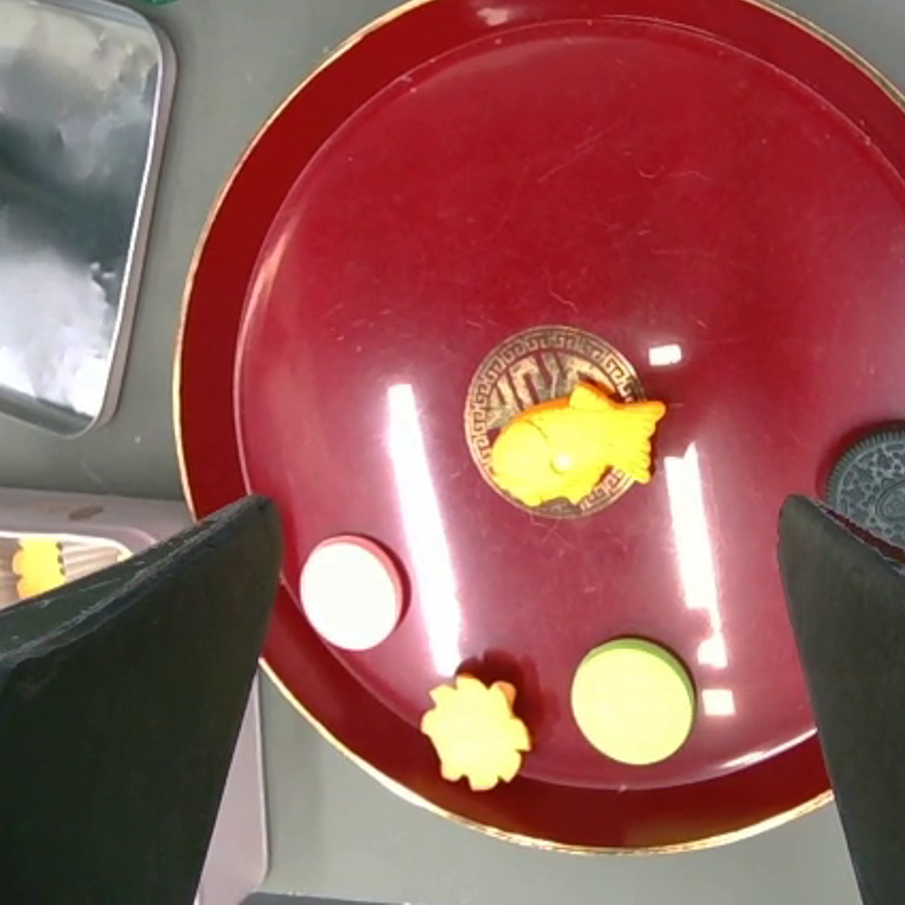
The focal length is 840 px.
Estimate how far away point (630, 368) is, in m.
0.29
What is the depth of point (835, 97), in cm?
25.6
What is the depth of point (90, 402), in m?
0.38
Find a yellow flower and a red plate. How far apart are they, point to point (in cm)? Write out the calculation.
Yellow flower: pixel (474, 728), depth ≈ 31.2 cm
Red plate: pixel (626, 156), depth ≈ 28.5 cm
Offset across the image ≈ 21.3 cm
Depth offset = 31.2 − 28.5 = 2.7 cm
Distance = √(offset across the image² + depth offset²) = √(21.3² + 2.7²) = 21.5 cm
